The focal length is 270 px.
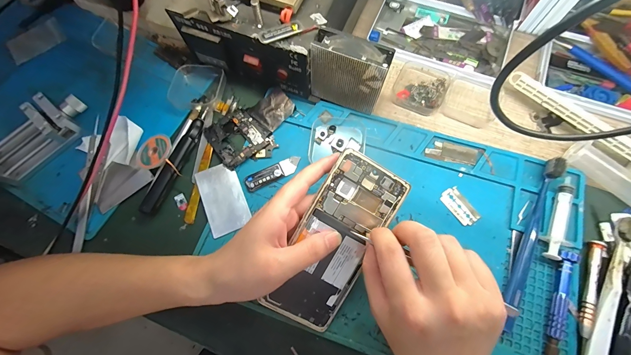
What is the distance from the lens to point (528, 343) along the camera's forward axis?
0.841ft

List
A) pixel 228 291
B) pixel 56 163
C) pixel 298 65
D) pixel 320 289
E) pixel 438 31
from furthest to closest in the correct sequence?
pixel 438 31, pixel 56 163, pixel 298 65, pixel 320 289, pixel 228 291

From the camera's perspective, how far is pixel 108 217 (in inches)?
12.14

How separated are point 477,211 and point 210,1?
1.140ft

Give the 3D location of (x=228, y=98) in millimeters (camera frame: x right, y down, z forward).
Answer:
(-113, -102, 353)

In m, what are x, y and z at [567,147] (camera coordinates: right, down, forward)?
(0.297, -0.035, 0.321)

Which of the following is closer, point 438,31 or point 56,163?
point 56,163

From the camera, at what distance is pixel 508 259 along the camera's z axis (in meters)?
0.280

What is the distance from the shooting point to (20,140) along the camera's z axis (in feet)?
1.051

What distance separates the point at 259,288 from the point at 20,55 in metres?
0.471

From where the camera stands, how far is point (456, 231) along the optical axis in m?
0.290

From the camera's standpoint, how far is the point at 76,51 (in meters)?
0.373

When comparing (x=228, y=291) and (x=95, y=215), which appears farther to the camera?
(x=95, y=215)

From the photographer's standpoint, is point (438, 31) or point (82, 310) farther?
point (438, 31)

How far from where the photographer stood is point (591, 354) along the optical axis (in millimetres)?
245

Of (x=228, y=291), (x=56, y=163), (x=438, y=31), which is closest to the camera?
(x=228, y=291)

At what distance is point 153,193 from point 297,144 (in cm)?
17.0

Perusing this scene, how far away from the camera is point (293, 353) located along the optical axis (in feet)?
0.859

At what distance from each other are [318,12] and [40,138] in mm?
350

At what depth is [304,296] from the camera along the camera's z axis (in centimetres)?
25.3

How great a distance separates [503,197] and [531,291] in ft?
0.317

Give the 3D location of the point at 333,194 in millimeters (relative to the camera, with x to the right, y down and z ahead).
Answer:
(16, 15, 249)

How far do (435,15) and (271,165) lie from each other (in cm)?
31.3
